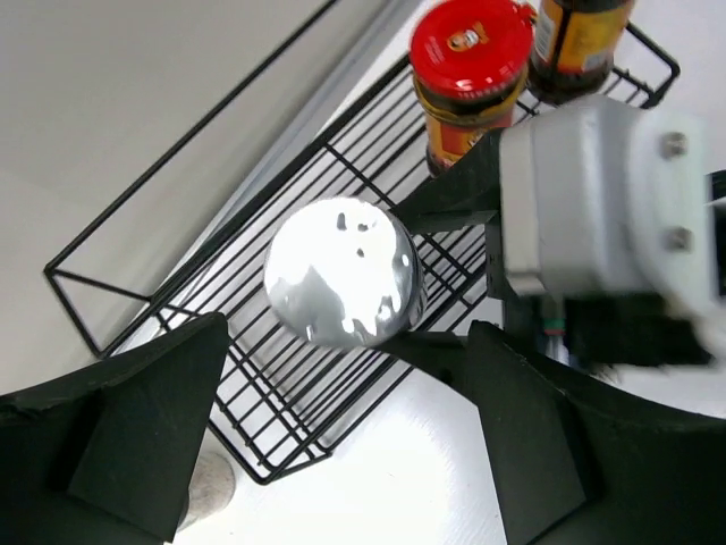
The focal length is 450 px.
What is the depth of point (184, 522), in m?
0.395
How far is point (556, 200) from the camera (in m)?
0.095
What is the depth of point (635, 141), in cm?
8.7
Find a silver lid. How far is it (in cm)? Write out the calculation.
Position in the image: (340, 273)
Edges: (266, 295), (416, 252)
Size in the image = √((416 - 266)² + (295 - 252)²) = 156 px
Physical size ≈ 5.8 cm
Depth = focal length · physical size / size in the image = 450 · 5.8 / 156 = 16.7 cm
